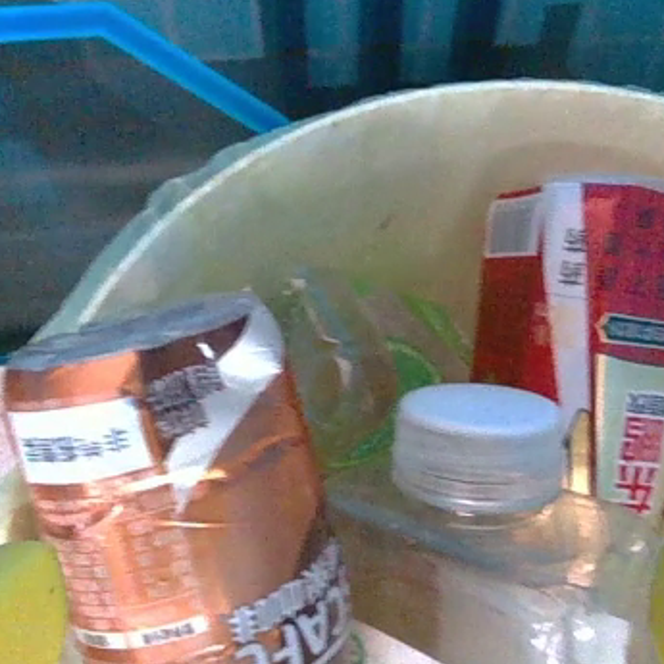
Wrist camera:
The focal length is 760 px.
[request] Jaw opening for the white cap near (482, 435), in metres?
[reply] The white cap near (482, 435): about 0.038 metres.
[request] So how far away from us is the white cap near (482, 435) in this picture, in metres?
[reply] Its depth is about 0.164 metres.
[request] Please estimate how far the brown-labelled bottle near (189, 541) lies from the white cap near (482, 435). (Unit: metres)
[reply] It's about 0.065 metres.
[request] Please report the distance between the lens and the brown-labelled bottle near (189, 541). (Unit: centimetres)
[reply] It's roughly 13.9 centimetres from the lens.
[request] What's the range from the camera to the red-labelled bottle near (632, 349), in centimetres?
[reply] I'd estimate 20.0 centimetres.
